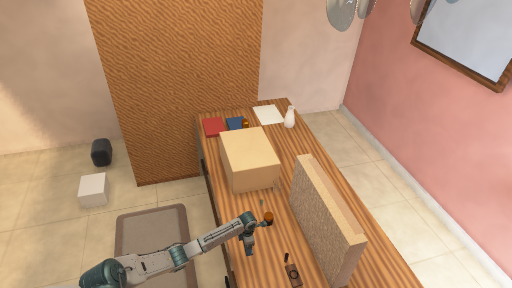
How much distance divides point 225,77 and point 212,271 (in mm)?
1588

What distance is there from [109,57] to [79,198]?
1.331 metres

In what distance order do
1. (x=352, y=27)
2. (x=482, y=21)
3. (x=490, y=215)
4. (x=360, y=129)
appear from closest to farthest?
1. (x=482, y=21)
2. (x=490, y=215)
3. (x=352, y=27)
4. (x=360, y=129)

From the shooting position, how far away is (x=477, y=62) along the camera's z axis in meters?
2.326

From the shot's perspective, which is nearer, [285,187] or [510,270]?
[285,187]

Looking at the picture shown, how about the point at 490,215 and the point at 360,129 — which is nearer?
the point at 490,215

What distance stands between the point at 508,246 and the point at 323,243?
182.0 cm

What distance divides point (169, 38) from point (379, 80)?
240.9 cm

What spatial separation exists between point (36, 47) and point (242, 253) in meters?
2.678

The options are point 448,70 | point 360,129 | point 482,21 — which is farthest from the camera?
point 360,129

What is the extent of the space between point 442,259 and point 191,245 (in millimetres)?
2317

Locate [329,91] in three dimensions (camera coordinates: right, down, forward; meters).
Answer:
(0.995, -0.711, 4.124)

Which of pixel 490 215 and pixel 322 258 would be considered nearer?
pixel 322 258

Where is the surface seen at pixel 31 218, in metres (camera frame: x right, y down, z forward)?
(-2.003, 0.665, 2.719)

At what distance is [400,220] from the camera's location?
2.890 m

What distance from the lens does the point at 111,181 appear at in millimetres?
3104

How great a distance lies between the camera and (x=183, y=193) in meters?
3.025

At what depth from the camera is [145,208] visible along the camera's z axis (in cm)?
286.1

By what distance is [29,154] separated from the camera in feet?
11.008

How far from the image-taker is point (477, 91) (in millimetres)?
2416

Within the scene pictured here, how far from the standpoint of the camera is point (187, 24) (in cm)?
223.3

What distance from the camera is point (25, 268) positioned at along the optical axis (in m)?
2.365

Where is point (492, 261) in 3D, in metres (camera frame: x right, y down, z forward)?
(1.939, 0.963, 2.498)
